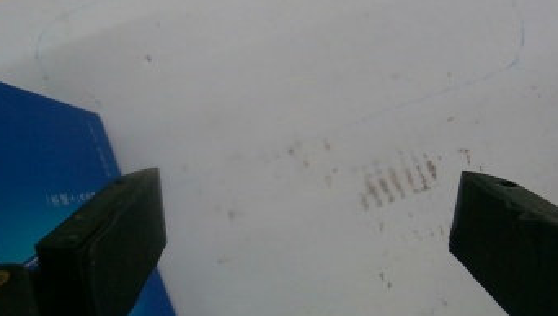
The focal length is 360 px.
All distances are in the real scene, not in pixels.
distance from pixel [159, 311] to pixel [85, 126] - 16 cm
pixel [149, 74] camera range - 31 cm
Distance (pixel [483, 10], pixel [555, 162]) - 15 cm
